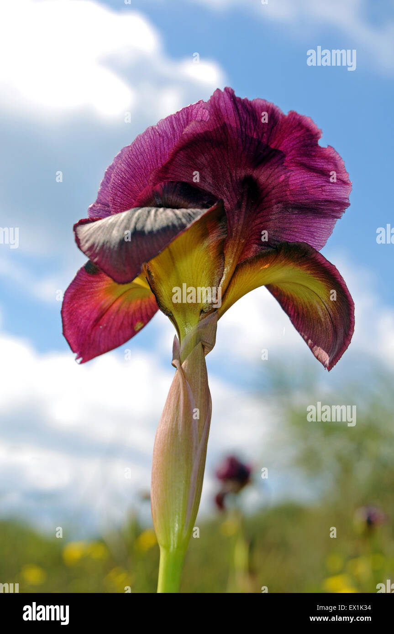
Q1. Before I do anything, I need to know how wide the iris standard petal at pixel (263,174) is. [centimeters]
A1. My estimate is 5.0 cm.

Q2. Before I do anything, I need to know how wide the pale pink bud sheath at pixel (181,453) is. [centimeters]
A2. My estimate is 1.3 cm.

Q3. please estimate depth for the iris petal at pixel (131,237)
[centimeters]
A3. I'd estimate 19.3 cm.

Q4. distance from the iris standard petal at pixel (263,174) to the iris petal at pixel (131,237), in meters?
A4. About 0.056 m.

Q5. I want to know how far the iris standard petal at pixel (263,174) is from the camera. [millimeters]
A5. Maybe 229 mm.

